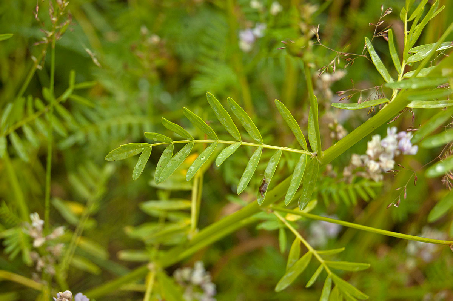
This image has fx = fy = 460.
Give me the depth of the green leaflet near (x=359, y=105). No need to be exact. -> about 15 cm
Does pixel (x=327, y=187) appear closer to the camera than pixel (x=177, y=155) in this picture? (Y/N) -> N
What's the depth of the flower cluster near (x=381, y=154) in this frame? No need to be exact. -> about 18 cm
